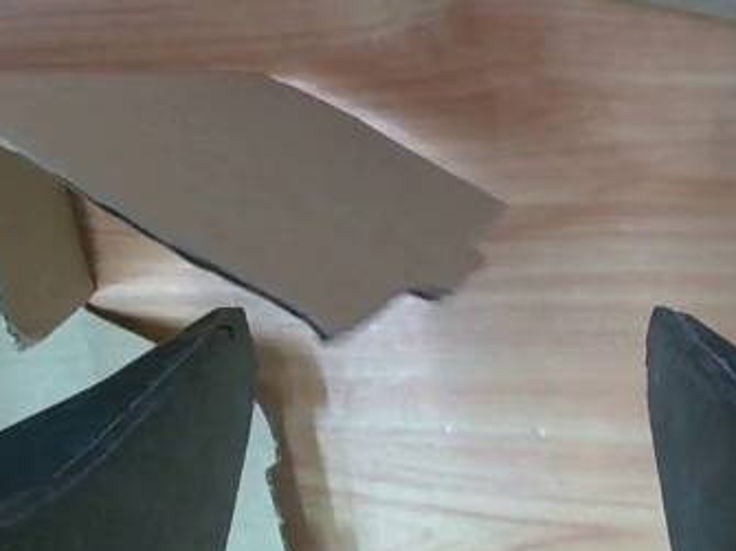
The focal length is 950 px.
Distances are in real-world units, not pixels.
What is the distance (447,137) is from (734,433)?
0.091 meters

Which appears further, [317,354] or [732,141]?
[317,354]

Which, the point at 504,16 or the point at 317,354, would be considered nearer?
the point at 504,16

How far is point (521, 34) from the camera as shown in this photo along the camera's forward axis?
0.163 m

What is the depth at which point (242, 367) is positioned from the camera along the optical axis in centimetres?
14.9

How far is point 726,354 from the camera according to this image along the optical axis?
11.7cm

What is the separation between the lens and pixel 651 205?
16.5 centimetres

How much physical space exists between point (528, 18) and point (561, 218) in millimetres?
37

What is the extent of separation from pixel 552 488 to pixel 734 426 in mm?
96

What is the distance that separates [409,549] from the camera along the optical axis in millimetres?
205

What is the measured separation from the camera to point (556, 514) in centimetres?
19.1

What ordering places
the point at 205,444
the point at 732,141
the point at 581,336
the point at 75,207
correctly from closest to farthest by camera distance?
1. the point at 205,444
2. the point at 732,141
3. the point at 581,336
4. the point at 75,207

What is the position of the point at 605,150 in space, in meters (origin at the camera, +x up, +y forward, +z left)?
(0.022, 0.165, -0.043)

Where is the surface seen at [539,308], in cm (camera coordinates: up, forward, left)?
(-0.6, 17.8, -3.3)

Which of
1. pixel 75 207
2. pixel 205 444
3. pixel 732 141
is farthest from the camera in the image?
pixel 75 207

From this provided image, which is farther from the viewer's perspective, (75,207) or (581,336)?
(75,207)

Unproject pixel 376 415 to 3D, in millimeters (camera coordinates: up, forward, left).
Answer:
(-29, 197, -2)

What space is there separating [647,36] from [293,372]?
0.321ft

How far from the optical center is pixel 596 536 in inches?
7.49

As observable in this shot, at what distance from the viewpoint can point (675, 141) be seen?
161 millimetres

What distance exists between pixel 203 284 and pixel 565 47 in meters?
0.089

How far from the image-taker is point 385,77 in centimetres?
17.3

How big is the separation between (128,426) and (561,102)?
0.326 feet
